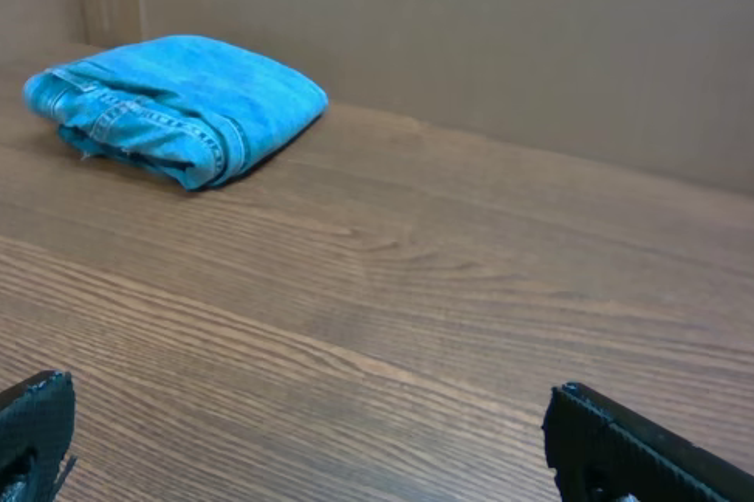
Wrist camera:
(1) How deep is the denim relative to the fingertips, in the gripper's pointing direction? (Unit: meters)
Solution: roughly 0.358 m
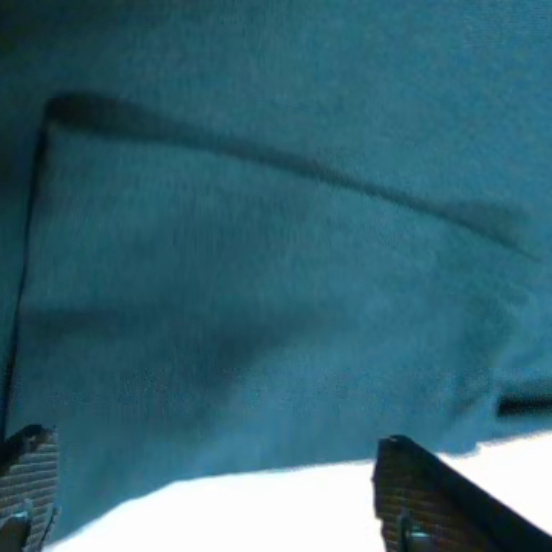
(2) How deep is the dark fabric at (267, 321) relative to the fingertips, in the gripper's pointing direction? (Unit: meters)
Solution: roughly 0.066 m
